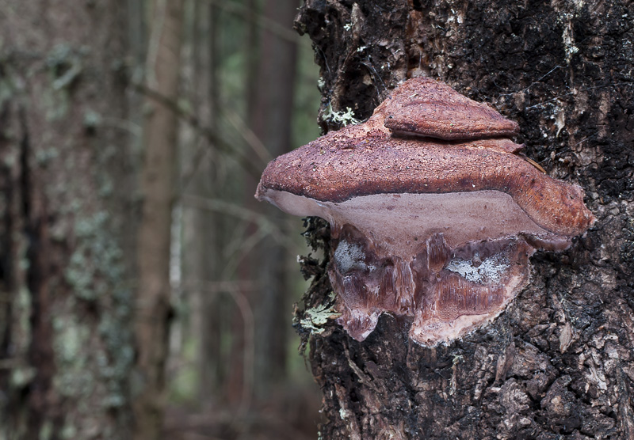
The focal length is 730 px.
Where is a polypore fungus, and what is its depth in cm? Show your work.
Pixel: (427, 211)
Edges: (261, 180), (582, 233)
Size in the image = √((582 - 261)² + (233 - 180)²) = 325 px
Real size ≈ 12.6 cm
Distance from the camera = focal length · real size / size in the image = 730 · 12.6 / 325 = 28.3 cm
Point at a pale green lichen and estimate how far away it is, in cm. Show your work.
Pixel: (320, 316)
Edges: (304, 328), (334, 297)
Size in the image = √((334 - 304)² + (328 - 297)²) = 43 px
Real size ≈ 1.8 cm
Distance from the camera = focal length · real size / size in the image = 730 · 1.8 / 43 = 30.6 cm
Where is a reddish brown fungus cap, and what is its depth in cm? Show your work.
Pixel: (422, 161)
Edges: (275, 159), (582, 190)
Size in the image = √((582 - 275)² + (190 - 159)²) = 309 px
Real size ≈ 11.2 cm
Distance from the camera = focal length · real size / size in the image = 730 · 11.2 / 309 = 26.5 cm
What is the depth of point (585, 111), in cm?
29.1
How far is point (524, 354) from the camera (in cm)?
28.2
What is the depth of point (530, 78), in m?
0.297
